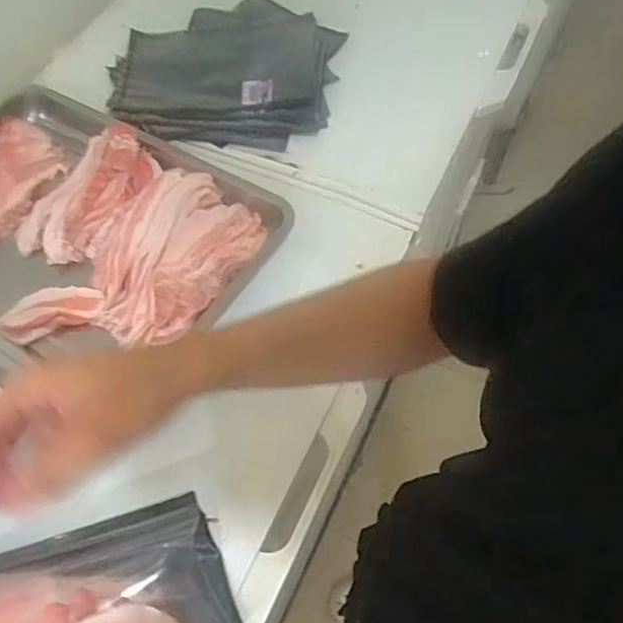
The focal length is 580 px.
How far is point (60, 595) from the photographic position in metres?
0.481

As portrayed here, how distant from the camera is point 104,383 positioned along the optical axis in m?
0.347

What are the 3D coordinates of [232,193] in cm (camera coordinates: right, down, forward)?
(-10.1, -14.7, 73.1)

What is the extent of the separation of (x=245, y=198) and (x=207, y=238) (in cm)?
8.2

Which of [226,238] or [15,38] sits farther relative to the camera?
[15,38]

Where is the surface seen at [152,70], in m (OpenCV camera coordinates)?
(-0.246, -0.368, 0.894)

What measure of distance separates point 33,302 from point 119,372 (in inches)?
14.49

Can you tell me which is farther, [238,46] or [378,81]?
[378,81]

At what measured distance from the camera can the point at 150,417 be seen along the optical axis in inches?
14.13

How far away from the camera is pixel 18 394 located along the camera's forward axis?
0.323m

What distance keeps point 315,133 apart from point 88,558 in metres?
0.616

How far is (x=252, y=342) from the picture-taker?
40.5 centimetres

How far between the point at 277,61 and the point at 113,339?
1.631ft

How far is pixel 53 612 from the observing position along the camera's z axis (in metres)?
0.317

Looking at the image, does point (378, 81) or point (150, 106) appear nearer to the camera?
point (150, 106)

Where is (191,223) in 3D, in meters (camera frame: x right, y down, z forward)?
(-0.146, -0.105, 0.693)

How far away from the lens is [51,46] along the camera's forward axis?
4.319 feet

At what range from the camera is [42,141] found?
78.7 centimetres

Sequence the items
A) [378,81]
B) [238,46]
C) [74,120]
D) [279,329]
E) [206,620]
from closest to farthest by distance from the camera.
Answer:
1. [279,329]
2. [206,620]
3. [74,120]
4. [238,46]
5. [378,81]

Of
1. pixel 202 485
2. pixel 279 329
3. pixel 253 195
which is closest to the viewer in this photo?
pixel 279 329

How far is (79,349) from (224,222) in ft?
0.750

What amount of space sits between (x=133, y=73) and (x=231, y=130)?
199mm

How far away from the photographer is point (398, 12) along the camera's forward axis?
1.080 meters
